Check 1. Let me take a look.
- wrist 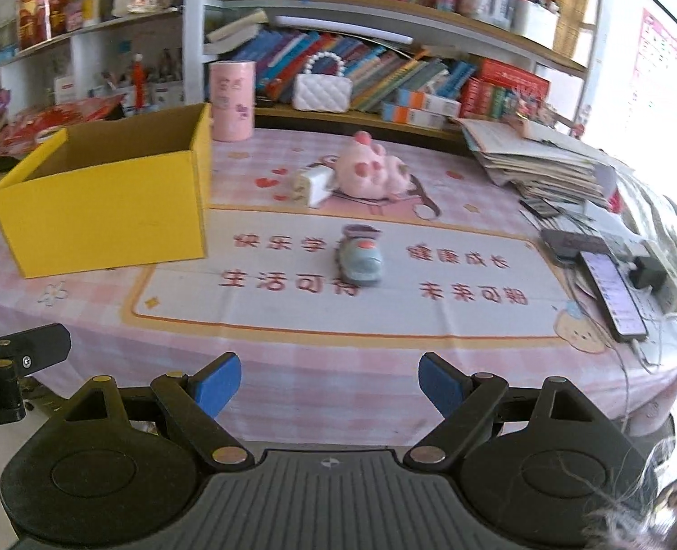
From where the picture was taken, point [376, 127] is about 28.3 inches away.
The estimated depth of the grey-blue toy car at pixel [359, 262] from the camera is 12.4 inches.
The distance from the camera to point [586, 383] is 10.5 inches.
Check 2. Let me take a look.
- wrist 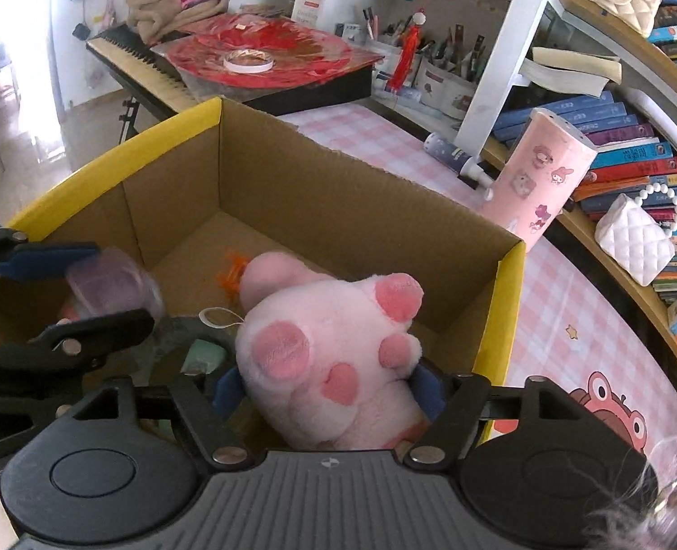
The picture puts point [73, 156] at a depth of 53.6 inches.
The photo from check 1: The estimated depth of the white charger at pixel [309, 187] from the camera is 16.3 inches.
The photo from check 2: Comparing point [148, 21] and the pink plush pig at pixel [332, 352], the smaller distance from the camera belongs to the pink plush pig at pixel [332, 352].
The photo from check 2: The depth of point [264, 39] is 19.9 inches.
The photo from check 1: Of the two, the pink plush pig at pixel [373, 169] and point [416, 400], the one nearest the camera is point [416, 400].
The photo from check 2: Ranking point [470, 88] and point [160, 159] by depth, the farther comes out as point [470, 88].
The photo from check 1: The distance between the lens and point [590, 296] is 14.7 inches.
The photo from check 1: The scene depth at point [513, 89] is 27.7 inches.
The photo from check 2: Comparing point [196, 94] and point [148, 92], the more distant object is point [148, 92].
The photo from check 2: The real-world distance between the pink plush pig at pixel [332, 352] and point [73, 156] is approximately 80.9 inches.
